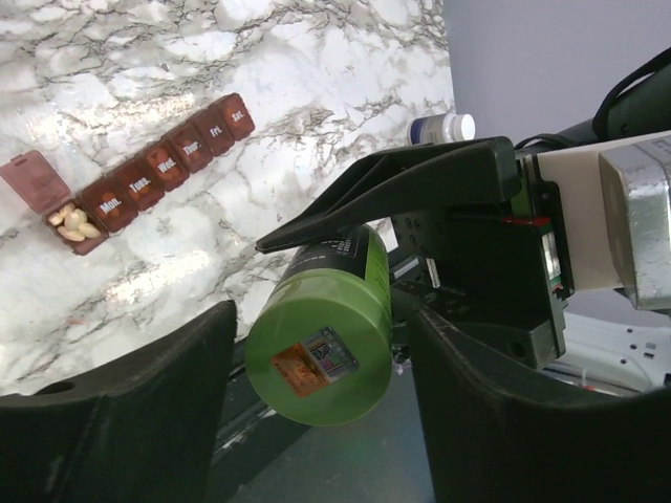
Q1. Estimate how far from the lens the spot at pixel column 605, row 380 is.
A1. 16.4 inches

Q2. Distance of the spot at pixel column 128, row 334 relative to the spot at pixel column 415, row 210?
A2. 11.9 inches

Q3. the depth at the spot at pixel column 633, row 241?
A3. 4.2 inches

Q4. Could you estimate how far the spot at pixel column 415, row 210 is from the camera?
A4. 6.8 inches

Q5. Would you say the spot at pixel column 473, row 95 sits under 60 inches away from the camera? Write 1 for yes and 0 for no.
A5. 1

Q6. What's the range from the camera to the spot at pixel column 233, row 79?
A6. 16.2 inches

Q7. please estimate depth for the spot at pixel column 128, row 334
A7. 14.2 inches

